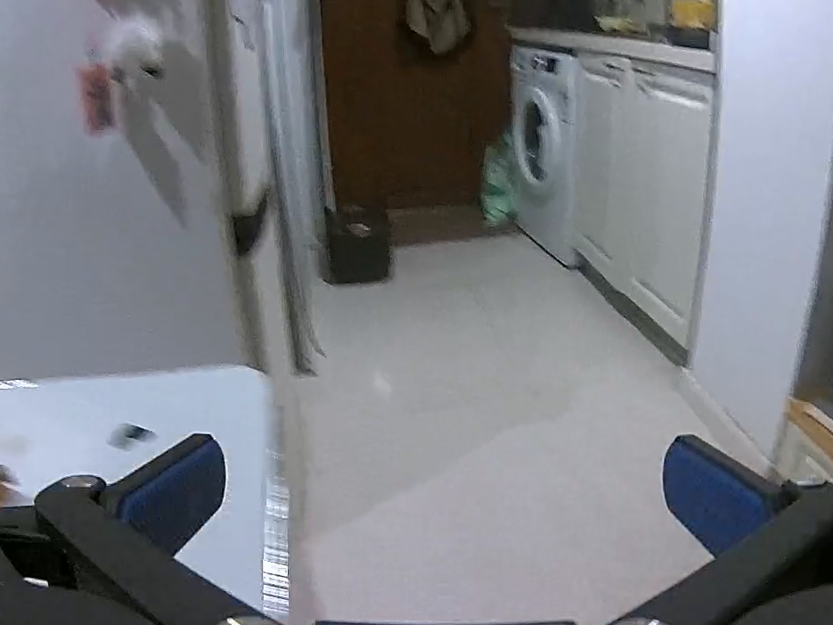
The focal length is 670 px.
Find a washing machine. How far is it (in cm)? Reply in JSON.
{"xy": [546, 79], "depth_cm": 249.9}
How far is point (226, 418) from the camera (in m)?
0.439
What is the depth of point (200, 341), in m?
1.056
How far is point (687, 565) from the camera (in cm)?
119.9
